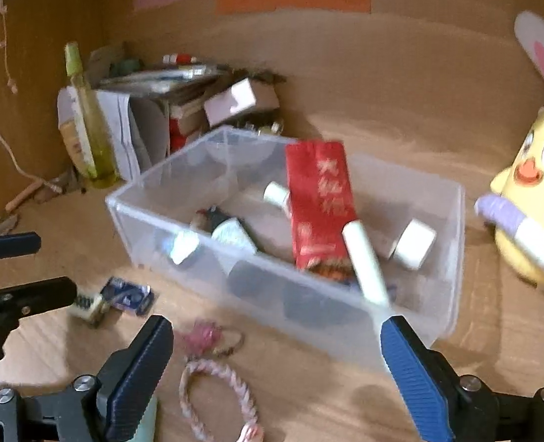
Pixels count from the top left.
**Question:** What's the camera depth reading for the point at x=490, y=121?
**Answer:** 0.280 m

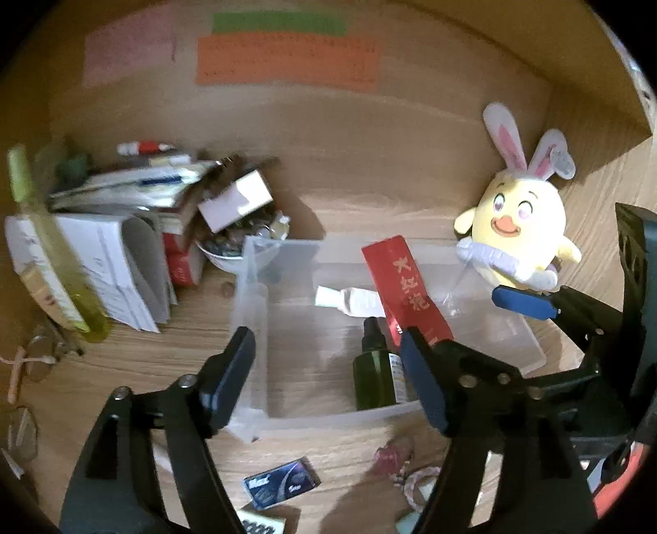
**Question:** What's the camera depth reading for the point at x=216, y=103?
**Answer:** 0.223 m

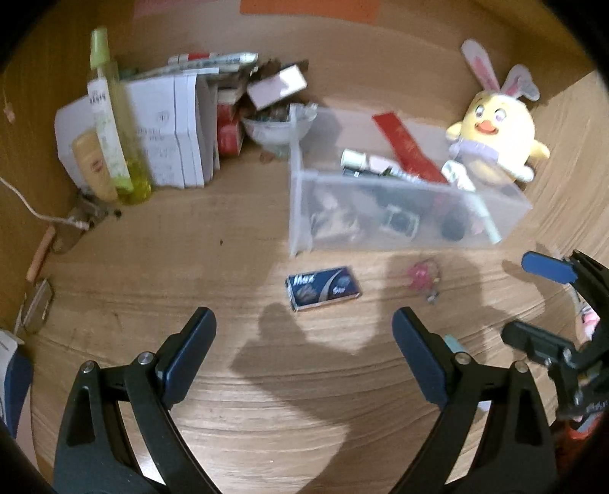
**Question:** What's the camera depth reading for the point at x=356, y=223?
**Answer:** 0.174 m

